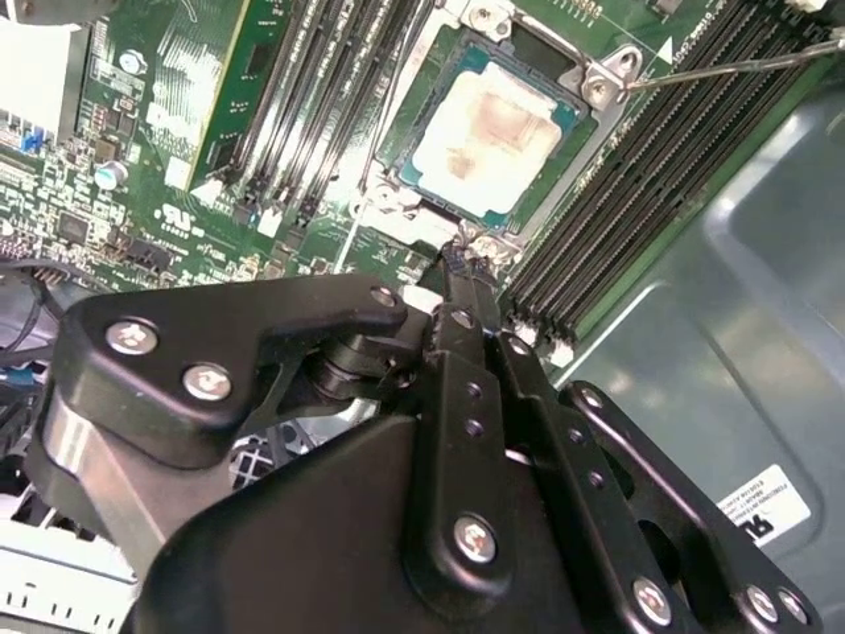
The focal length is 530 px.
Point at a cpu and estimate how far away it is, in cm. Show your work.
Location: (495, 126)
Opposite edges: (450, 201), (523, 84)
Size in the image = sqrt((523 - 450)^2 + (201 - 84)^2) = 138 px
Actual size: about 4.7 cm
Depth = focal length * actual size / size in the image = 530 * 4.7 / 138 = 18.1 cm
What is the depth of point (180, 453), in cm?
6.6
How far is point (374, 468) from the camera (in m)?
0.074
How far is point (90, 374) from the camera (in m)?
0.064
